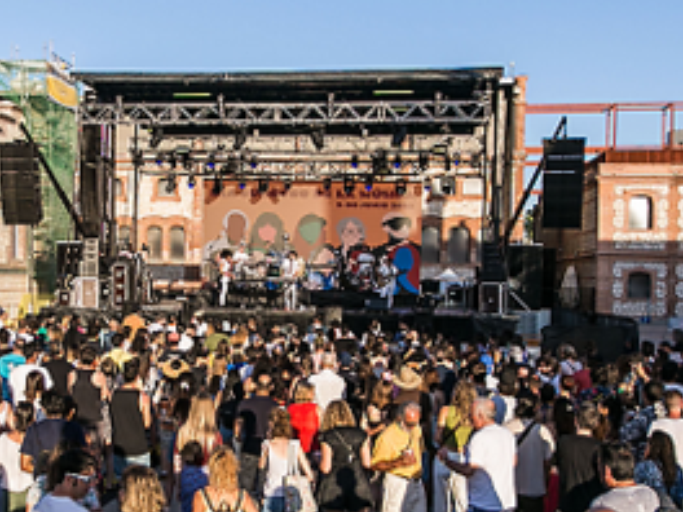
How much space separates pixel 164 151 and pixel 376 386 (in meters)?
18.9

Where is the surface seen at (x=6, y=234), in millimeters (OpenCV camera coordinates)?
(-12112, -784, 31031)

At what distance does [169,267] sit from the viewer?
35969 millimetres

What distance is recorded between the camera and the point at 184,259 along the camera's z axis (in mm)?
36352

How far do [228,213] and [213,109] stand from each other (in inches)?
453

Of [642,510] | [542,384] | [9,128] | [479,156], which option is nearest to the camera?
[642,510]

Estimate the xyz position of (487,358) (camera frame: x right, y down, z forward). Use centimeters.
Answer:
(196, 141, 1206)

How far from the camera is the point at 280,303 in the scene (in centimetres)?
2713

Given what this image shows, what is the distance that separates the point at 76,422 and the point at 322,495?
1980mm

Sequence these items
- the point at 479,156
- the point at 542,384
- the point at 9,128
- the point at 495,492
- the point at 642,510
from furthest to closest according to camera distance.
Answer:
the point at 9,128
the point at 479,156
the point at 542,384
the point at 495,492
the point at 642,510

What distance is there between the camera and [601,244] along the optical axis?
116 feet

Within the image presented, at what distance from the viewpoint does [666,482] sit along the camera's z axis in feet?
19.6

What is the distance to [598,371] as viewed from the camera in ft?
34.5

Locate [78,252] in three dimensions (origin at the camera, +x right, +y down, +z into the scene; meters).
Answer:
(-6.58, -0.09, 21.55)

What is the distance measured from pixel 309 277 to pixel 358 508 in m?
24.1

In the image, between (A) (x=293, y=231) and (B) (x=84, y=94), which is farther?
(A) (x=293, y=231)

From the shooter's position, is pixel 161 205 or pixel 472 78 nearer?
pixel 472 78

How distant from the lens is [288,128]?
24.3m

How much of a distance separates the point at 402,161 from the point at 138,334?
15966 millimetres

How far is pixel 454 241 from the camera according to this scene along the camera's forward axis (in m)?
35.6

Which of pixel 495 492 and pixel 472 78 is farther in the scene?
pixel 472 78

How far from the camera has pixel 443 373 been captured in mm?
11435

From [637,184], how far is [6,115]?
2383cm
